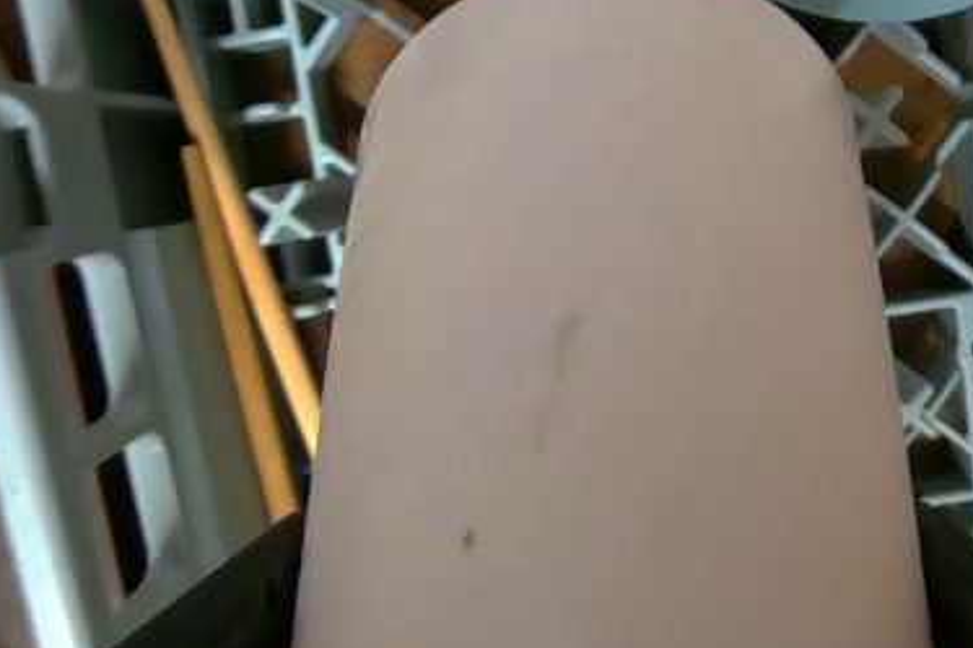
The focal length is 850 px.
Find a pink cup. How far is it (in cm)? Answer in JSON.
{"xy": [605, 330], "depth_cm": 7.2}
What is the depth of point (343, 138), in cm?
23.2
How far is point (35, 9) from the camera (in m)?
0.17
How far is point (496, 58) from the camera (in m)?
0.09
